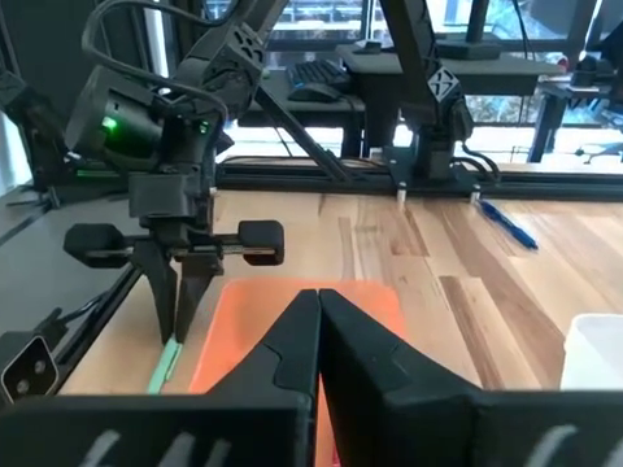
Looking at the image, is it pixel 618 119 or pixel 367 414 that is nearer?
pixel 367 414

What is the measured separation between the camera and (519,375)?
33.6cm

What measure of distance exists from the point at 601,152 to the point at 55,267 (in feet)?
12.477

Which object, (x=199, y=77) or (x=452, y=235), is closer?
(x=199, y=77)

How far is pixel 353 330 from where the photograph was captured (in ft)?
0.265

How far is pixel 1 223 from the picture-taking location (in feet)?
8.385

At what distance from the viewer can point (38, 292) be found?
1.921 metres

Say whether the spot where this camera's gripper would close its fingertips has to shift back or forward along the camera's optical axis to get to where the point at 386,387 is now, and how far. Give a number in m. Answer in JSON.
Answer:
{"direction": "back", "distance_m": 0.049}

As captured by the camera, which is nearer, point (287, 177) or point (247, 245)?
point (247, 245)

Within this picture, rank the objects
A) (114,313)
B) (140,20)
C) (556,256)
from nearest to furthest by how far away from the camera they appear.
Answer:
(114,313), (556,256), (140,20)

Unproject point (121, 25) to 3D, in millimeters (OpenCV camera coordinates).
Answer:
(-1299, -1423, 2772)

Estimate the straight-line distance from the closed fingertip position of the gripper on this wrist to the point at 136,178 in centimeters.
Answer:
26.3

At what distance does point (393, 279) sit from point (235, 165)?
1.234ft

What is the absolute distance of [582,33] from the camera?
313.5 cm

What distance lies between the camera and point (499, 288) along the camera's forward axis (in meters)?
0.442

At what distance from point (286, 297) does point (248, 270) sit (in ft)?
0.441

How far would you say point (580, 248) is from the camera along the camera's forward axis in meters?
0.523

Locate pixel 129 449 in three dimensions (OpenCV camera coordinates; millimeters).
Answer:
(-16, 19, 35)

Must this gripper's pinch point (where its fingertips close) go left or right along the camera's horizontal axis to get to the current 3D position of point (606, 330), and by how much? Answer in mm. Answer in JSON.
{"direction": "right", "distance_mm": 201}

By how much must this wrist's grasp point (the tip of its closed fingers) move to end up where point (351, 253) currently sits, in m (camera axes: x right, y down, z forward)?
(0.043, 0.005, 0.389)

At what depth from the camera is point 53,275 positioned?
2.049 m

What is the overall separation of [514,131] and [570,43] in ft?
2.496

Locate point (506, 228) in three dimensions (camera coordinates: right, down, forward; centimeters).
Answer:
(25.2, -0.6, 56.4)

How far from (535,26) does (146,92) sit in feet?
11.660

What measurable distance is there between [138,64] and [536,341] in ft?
10.428

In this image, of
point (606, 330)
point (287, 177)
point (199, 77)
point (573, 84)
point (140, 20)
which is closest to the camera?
point (606, 330)

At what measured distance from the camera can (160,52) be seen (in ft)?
10.506
